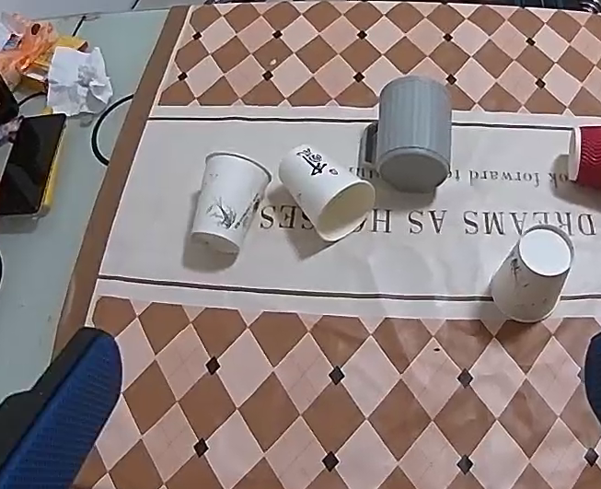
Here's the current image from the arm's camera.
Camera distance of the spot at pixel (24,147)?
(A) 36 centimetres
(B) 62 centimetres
(B)
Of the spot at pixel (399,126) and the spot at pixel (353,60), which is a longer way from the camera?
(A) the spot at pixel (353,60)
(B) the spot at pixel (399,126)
(A)
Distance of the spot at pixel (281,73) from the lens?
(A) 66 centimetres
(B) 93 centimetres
(A)
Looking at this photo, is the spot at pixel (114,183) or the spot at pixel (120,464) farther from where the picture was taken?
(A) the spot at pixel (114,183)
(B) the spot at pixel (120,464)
(A)
